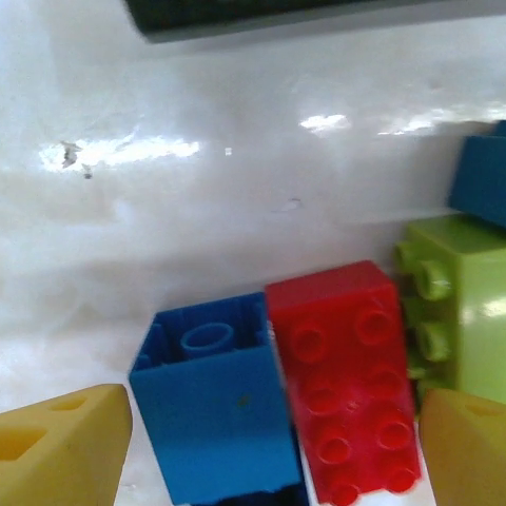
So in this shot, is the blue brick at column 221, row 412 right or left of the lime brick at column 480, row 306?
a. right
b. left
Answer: b
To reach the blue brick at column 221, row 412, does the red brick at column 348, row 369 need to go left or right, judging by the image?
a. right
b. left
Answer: b
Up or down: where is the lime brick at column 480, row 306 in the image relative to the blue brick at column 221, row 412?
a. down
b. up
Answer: b
